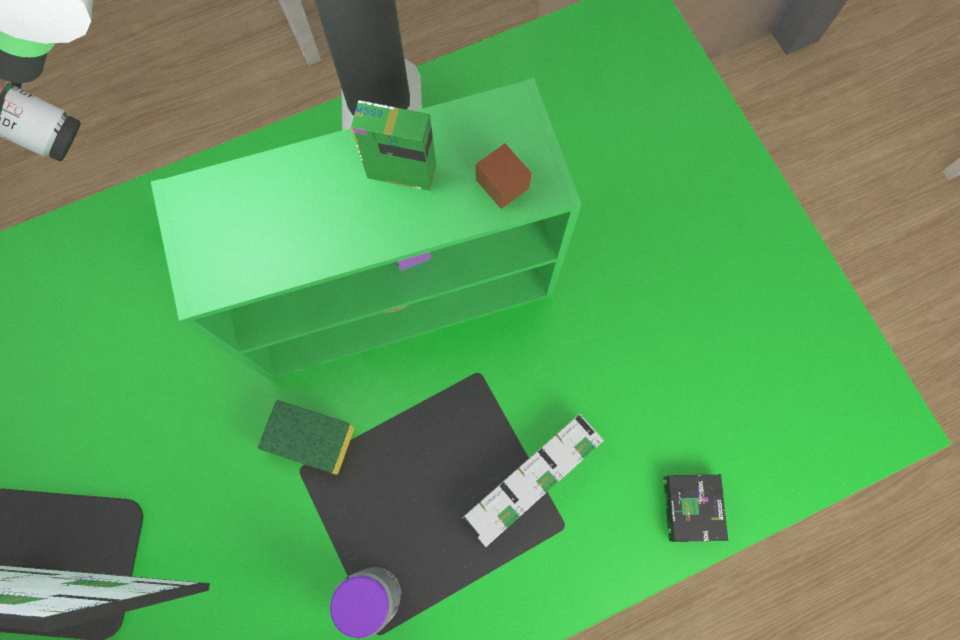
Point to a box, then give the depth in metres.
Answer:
(532, 480), 0.908 metres

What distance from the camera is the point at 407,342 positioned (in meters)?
1.00

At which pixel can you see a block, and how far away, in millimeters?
(503, 176), 692 millimeters

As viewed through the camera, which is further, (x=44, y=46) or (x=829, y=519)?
(x=829, y=519)

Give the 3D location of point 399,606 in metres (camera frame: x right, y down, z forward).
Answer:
(-0.100, 0.357, 0.900)

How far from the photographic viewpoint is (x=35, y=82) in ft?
6.96

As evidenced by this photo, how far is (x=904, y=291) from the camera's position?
194.5cm

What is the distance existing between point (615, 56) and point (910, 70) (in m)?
1.50

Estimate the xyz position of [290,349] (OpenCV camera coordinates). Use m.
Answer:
(-0.258, 0.040, 0.984)

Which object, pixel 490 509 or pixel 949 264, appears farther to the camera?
pixel 949 264

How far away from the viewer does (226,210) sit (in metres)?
0.72

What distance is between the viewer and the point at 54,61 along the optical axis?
2.14m

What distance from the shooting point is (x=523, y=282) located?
1.01 m

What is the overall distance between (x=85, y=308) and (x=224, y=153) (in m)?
0.29

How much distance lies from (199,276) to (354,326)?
0.31 m

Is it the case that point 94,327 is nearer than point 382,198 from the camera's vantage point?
No

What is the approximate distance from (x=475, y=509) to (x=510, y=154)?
44.5 centimetres

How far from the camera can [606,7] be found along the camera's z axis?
44.98 inches

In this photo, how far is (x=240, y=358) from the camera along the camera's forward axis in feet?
2.81
